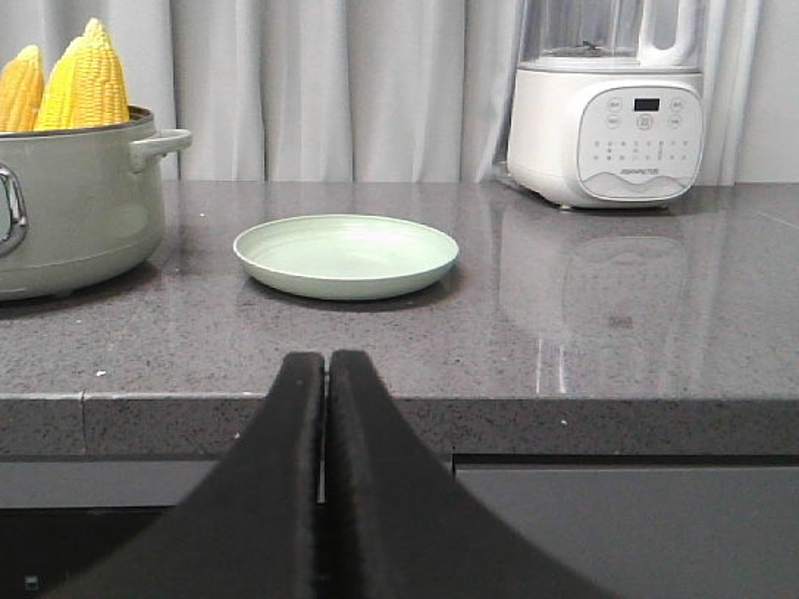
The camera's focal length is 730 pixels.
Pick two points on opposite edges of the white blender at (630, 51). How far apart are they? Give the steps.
Physical span ≈ 22.2 cm
Opposite edges: (522, 45), (702, 55)
Span in pixels = √((702 − 522)² + (55 − 45)²) = 180 px
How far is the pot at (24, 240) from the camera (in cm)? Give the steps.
Physical span ≈ 12.1 cm
Opposite edges: (24, 135), (25, 297)
Span in pixels = √((25 − 24)² + (297 − 135)²) = 162 px
Distance from the camera = focal length × physical span ÷ span in pixels = 730 × 12.1 ÷ 162 = 54.5 cm
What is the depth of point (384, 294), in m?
0.558
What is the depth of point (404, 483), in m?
0.079
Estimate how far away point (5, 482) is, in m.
0.453
